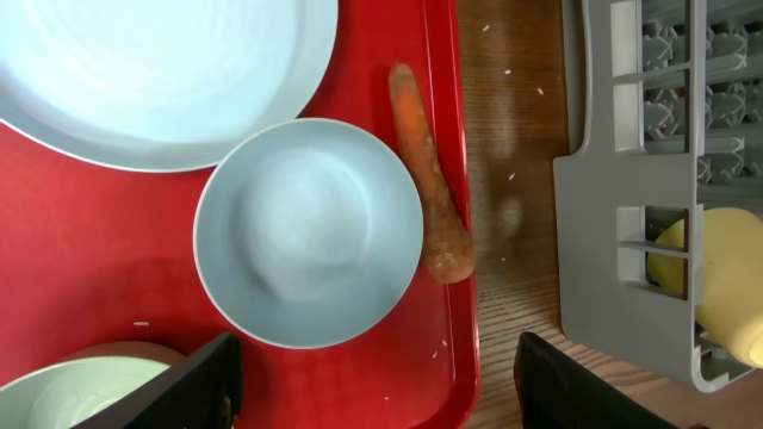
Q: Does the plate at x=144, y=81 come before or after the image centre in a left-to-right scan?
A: Before
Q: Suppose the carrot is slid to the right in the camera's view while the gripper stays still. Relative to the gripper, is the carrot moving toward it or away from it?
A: Away from it
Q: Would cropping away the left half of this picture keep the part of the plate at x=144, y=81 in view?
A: No
